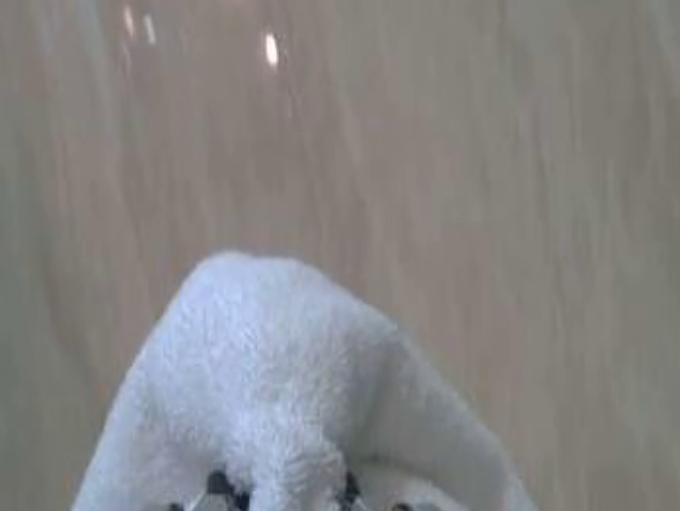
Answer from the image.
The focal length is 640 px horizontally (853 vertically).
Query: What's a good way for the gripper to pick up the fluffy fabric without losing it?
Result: Pinch a raised fold of the fabric firmly and lift it slowly.
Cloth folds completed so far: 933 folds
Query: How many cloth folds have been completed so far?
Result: 933 folds
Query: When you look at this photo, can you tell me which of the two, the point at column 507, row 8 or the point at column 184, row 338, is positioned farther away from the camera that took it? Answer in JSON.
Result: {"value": "point at column 507, row 8"}
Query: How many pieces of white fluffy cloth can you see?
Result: Just one
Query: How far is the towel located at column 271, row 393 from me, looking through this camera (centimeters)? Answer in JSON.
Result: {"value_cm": 19.2}
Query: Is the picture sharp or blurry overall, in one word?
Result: Blurry
